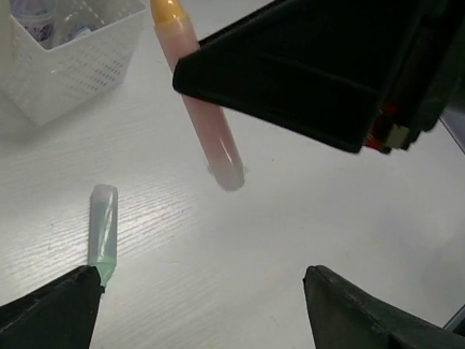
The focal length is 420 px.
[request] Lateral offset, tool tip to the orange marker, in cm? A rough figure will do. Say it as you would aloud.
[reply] left one centimetre
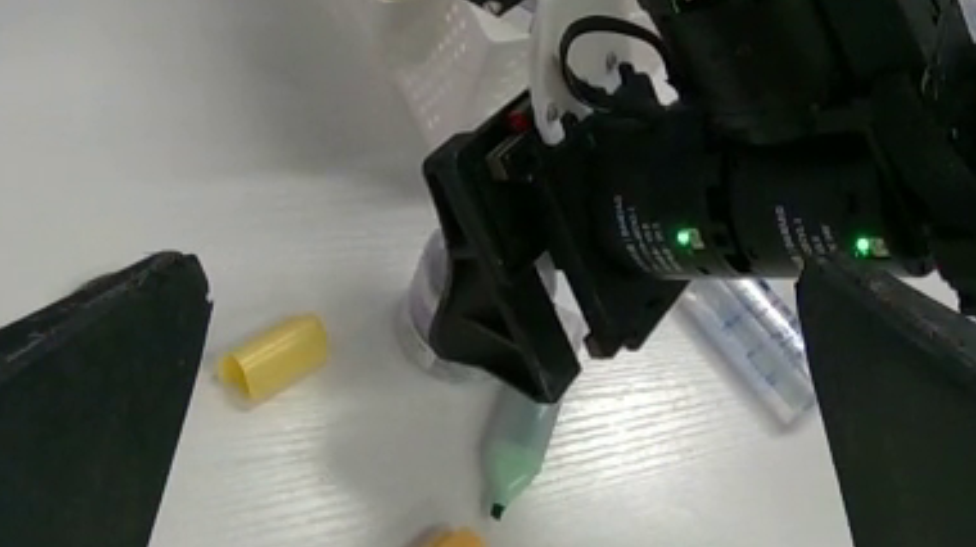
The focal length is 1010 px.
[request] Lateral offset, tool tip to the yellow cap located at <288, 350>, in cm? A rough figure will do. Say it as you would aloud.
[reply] left ten centimetres
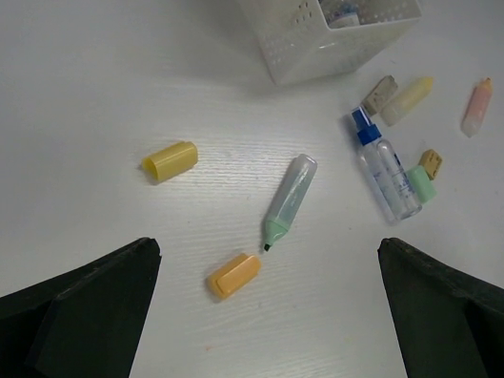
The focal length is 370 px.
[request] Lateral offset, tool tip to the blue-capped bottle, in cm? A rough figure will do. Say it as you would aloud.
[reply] right eleven centimetres
